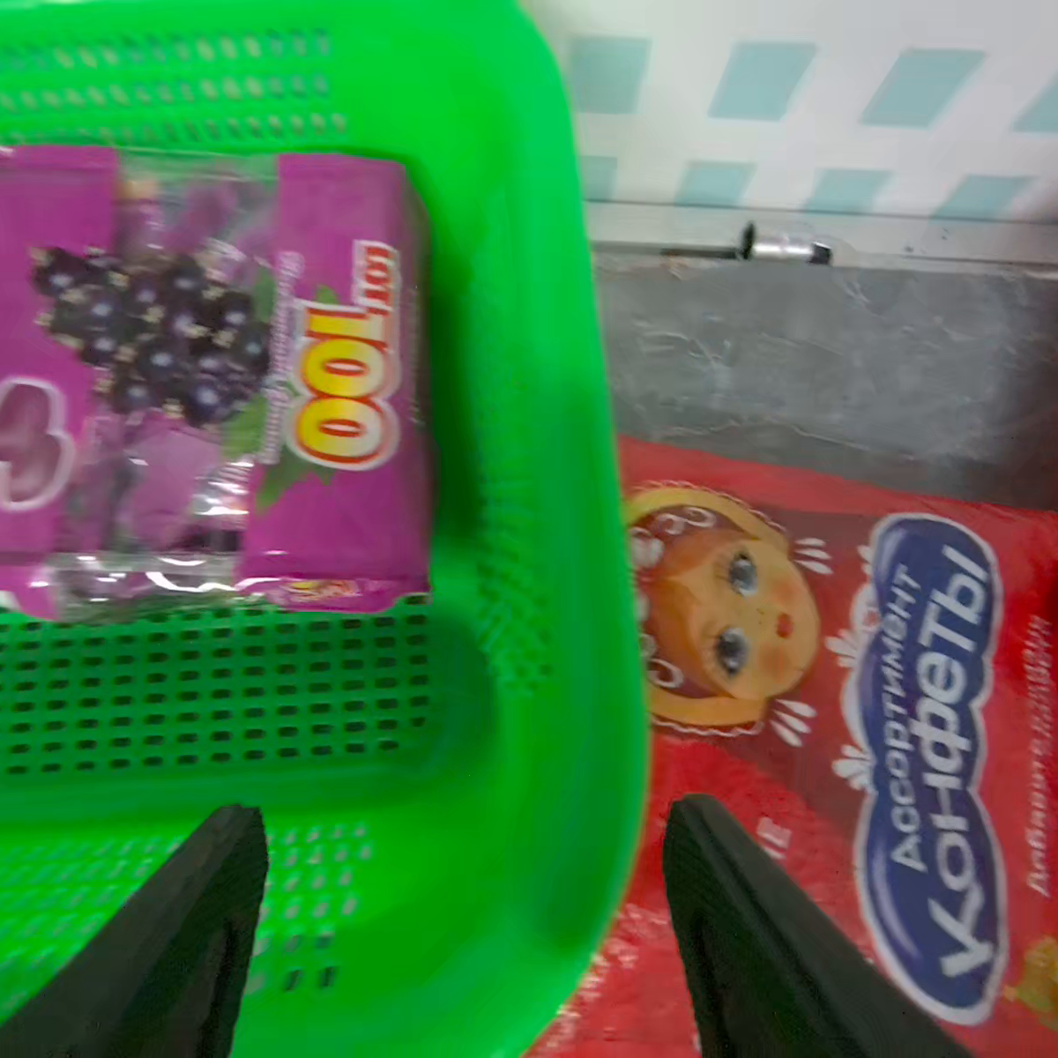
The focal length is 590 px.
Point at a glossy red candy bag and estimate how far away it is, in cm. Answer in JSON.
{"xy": [867, 696], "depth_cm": 16.8}
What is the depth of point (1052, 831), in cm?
17.2
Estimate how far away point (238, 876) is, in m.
0.08
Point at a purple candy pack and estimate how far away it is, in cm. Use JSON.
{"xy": [150, 431], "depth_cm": 17.5}
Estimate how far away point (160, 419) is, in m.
0.18
